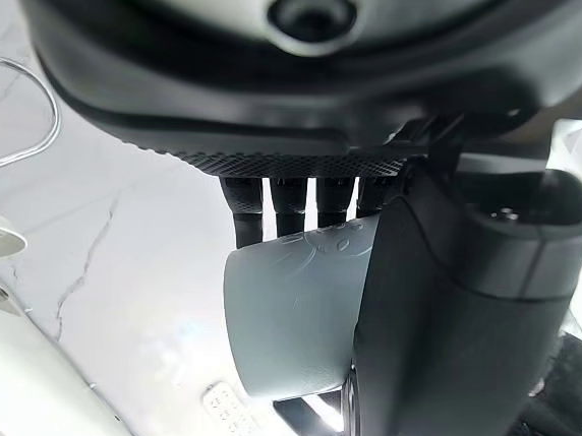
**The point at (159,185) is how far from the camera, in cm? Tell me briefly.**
82.0 centimetres.

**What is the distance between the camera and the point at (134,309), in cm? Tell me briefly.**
That's 70.8 centimetres.

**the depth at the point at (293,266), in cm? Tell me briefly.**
About 10.0 centimetres.

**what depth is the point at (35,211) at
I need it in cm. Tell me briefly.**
It's about 68.8 centimetres away.

